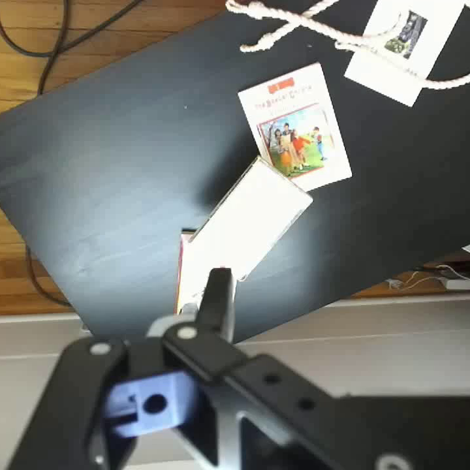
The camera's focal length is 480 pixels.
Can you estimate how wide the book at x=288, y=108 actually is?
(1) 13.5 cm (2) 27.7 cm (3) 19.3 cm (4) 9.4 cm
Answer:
(1)
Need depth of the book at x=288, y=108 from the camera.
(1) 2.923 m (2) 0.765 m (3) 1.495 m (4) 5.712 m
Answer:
(2)
